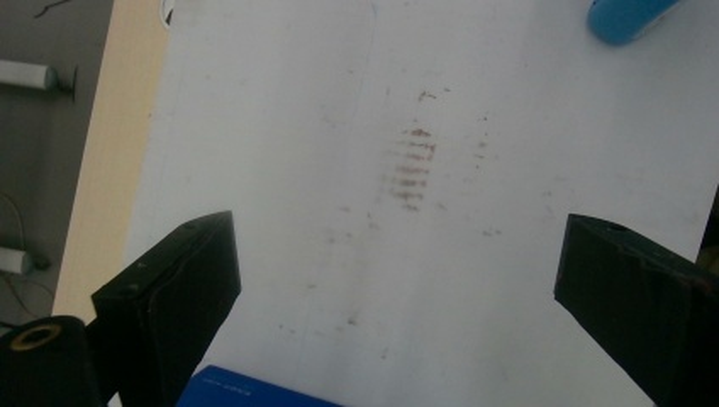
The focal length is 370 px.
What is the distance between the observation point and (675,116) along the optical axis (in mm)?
292

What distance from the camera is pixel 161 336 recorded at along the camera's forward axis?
6.3cm

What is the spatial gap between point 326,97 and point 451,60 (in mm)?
115

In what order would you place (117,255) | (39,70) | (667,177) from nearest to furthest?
1. (667,177)
2. (117,255)
3. (39,70)

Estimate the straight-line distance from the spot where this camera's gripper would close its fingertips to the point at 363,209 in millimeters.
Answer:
217

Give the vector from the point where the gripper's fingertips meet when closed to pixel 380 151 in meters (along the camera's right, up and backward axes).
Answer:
(0.010, 0.052, -0.215)

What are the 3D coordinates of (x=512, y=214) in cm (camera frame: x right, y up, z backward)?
(13.1, -1.0, -31.1)

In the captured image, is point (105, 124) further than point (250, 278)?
Yes

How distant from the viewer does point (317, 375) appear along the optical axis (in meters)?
0.337

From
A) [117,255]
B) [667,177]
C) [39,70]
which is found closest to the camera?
[667,177]

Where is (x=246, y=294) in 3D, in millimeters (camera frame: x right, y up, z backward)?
(-105, -86, -347)

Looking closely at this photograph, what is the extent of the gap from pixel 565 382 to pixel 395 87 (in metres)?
0.290

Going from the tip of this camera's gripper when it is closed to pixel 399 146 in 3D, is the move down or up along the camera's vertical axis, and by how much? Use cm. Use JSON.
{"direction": "up", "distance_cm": 5.7}

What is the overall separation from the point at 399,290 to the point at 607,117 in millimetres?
226

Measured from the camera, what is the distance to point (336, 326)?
0.334 metres

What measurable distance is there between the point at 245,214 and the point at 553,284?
280mm

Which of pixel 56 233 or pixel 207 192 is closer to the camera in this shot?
pixel 207 192

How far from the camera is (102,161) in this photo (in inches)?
15.20

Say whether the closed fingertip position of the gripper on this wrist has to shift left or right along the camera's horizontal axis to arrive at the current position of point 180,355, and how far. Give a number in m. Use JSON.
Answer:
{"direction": "left", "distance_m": 0.044}

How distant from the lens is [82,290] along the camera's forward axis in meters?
0.387

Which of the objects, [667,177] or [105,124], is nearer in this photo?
[667,177]

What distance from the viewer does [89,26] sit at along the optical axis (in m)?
1.079

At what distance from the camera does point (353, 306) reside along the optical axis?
33.1 cm

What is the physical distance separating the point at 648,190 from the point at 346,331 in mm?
279

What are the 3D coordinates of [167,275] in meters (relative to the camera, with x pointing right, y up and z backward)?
(-0.035, -0.013, -0.066)

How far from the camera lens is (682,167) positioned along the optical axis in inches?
11.48

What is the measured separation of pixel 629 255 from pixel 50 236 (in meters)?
1.446
